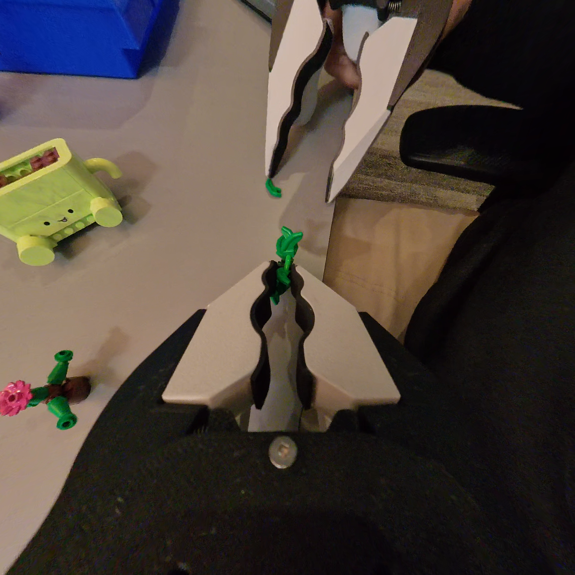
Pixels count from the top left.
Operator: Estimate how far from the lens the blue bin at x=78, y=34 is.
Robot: 19.4 cm, roughly.
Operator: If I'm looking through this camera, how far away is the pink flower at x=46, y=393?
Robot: 12.4 cm.
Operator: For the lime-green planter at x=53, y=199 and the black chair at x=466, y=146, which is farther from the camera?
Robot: The black chair lies farther out.
